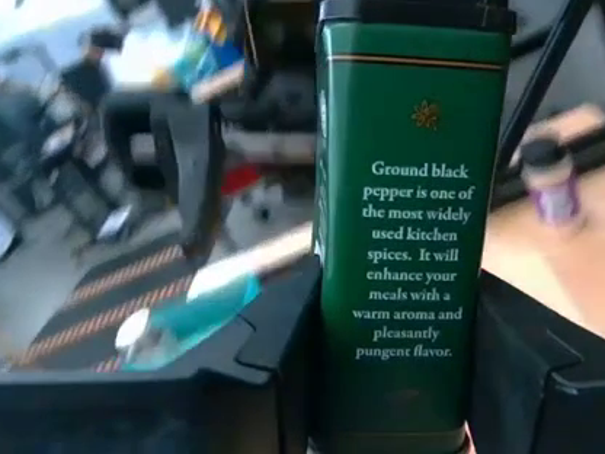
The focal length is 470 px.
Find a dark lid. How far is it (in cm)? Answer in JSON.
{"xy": [371, 2], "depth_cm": 7.2}
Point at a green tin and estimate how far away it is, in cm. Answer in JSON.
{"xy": [413, 40], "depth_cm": 7.3}
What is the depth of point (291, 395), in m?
0.06
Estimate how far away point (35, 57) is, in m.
4.47
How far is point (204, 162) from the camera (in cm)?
19.5
